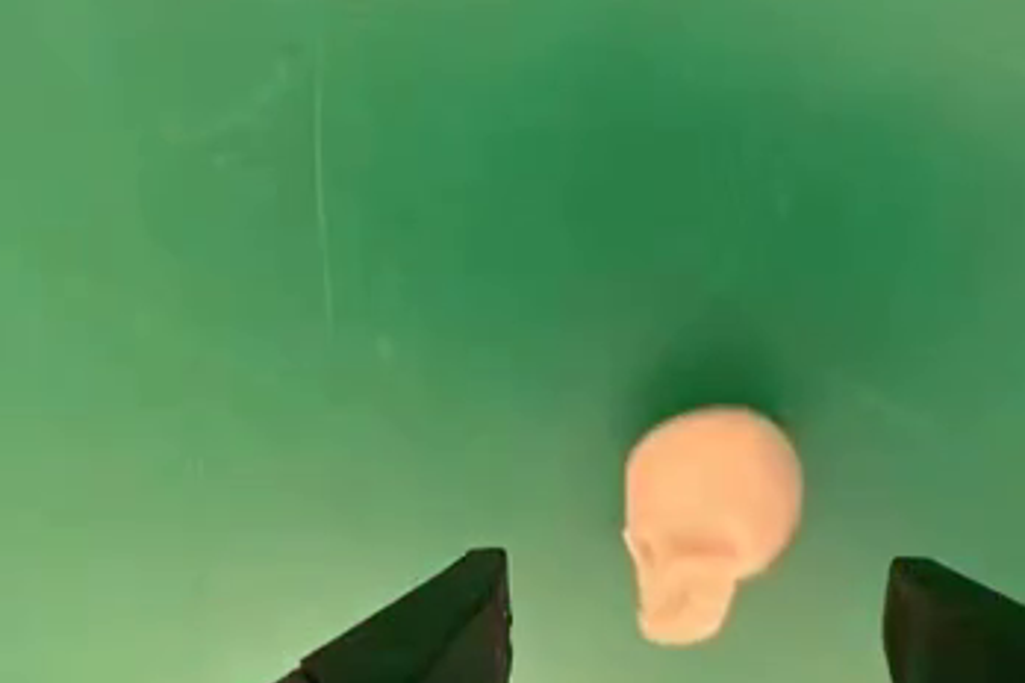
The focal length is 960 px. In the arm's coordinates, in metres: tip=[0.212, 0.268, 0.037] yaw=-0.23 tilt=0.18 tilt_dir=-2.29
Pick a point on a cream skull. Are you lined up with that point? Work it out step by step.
Cream skull: pixel (711, 519)
Where the gripper would land: (712, 546)
Error right in the picture ≈ -0.001 m
Error up in the picture ≈ 0.003 m
Picture right, in the arm's axes = (cos(yaw), sin(yaw)) = (cos(-0.23), sin(-0.23)) = (0.974, -0.228)
Picture up, in the arm's axes = (-sin(yaw), cos(yaw)) = (0.228, 0.974)
Move = error right · picture right + error up · picture up = -0.001 · (0.974, -0.228) + 0.003 · (0.228, 0.974) = (0.000, 0.003) m
New position = tip + move = (0.212, 0.268) + (0.000, 0.003) = (0.212, 0.271) m
Length of the move = √(0.000² + 0.003²) = 0.003 m
Lined up (within 0.02 m)? 0.003 < 0.02, so yes
